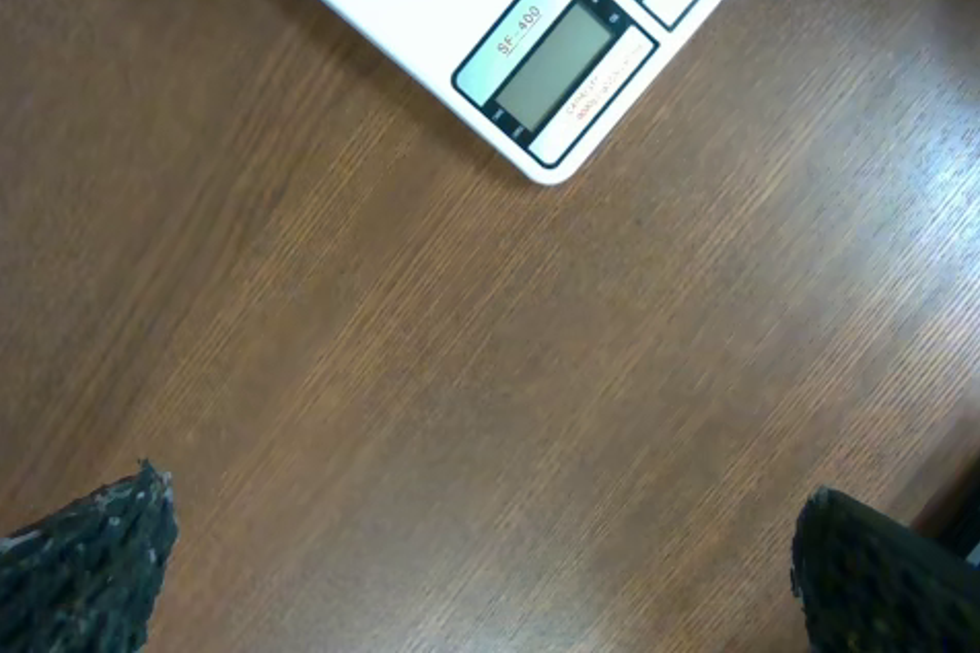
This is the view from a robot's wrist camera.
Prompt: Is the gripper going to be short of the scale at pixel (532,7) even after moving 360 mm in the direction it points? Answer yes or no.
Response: no

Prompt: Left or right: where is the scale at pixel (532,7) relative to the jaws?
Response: right

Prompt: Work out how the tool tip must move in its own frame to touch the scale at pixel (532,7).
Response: 15 mm right; 54 mm up; 215 mm forward

